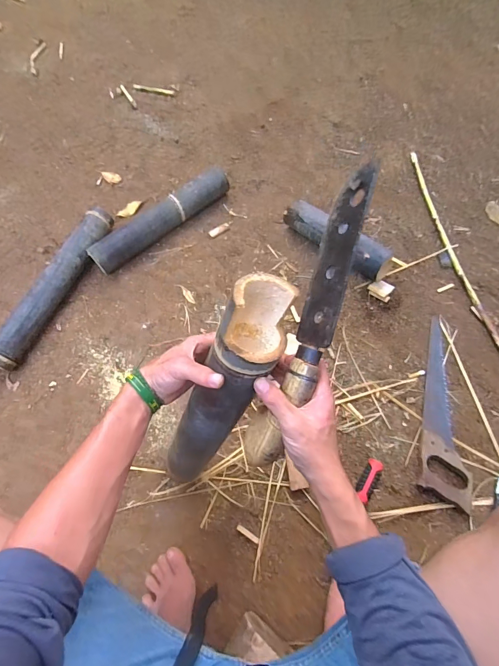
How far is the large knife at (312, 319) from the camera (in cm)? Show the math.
Opposite edges: (376, 163), (258, 467)
True size across the line of sight ≈ 38.4 cm
Size in pixels = √((376 − 258)² + (467 − 163)²) = 326 px
Focal length ≈ 350 px
Distance from the camera = focal length × true size ÷ size in pixels = 350 × 38.4 ÷ 326 = 41.2 cm
